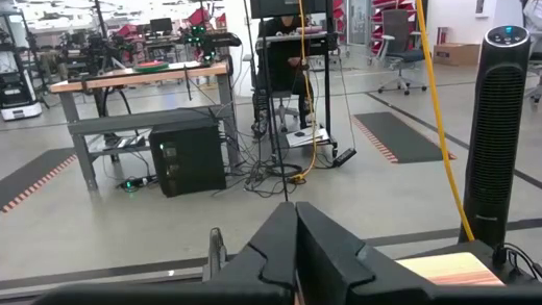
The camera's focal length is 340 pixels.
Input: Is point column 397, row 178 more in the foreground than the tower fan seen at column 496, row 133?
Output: no
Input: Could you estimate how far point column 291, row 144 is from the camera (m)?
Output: about 2.663 metres
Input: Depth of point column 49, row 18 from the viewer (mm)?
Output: about 4682 millimetres
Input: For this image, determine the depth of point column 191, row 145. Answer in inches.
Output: about 89.6 inches
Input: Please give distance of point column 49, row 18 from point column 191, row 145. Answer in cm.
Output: about 400.6 centimetres
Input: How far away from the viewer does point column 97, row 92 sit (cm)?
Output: about 269.1 centimetres
